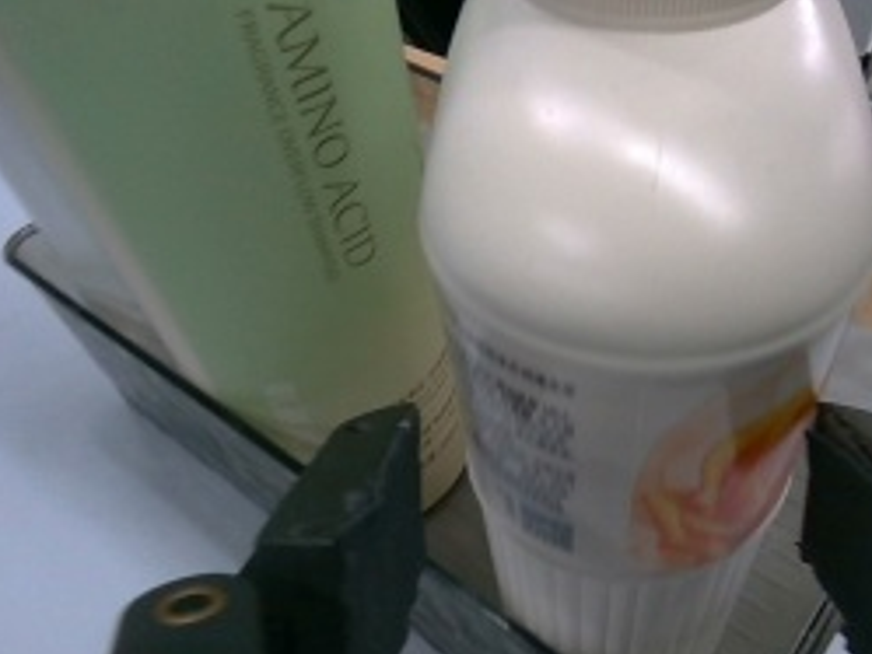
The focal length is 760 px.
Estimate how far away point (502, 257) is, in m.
0.073
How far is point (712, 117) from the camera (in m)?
0.081
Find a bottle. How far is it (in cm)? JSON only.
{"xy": [656, 197], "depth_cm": 8.0}
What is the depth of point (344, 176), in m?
0.153
